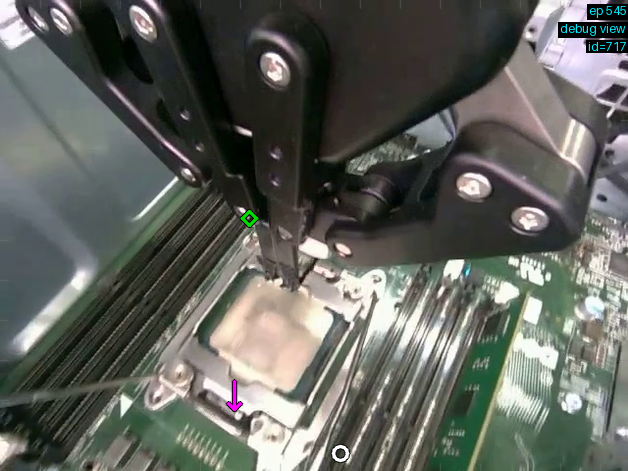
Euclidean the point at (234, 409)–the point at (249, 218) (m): 0.078
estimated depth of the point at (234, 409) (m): 0.153
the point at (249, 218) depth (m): 0.132
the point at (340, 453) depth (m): 0.147
